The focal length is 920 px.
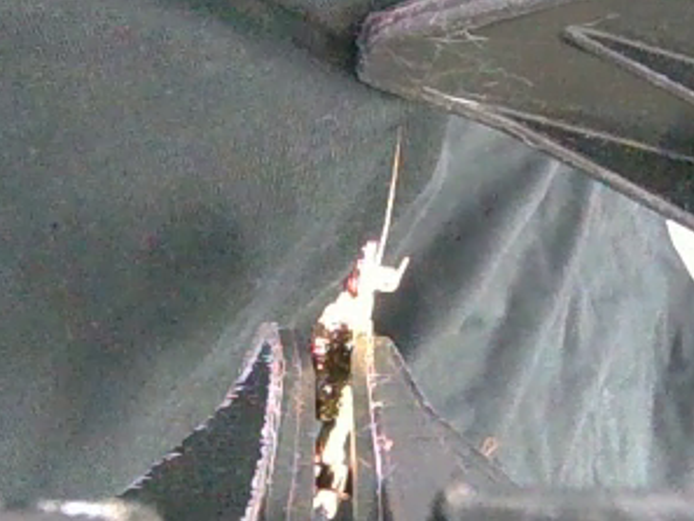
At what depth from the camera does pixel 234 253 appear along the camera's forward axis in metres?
0.201

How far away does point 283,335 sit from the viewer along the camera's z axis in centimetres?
14.7

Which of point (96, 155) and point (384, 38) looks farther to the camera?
point (96, 155)

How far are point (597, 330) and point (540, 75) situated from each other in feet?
1.138

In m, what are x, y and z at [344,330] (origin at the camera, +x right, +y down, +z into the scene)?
(0.000, 0.011, 0.145)

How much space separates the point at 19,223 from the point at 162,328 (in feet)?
0.130

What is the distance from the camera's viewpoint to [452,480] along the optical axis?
0.287 ft

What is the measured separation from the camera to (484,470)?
3.65 inches

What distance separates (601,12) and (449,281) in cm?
20.9

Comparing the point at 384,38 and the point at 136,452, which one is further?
the point at 136,452

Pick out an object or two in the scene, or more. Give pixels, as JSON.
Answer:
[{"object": "brooch", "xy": [344, 353]}]

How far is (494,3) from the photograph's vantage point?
142 mm

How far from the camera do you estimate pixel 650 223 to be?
557mm

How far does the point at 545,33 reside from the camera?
144 millimetres

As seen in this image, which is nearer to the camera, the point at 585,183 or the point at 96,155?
the point at 96,155

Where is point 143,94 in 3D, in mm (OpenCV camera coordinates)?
(-40, -33, 181)

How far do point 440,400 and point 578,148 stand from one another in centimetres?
18.8

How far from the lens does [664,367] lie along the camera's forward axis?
1.895ft
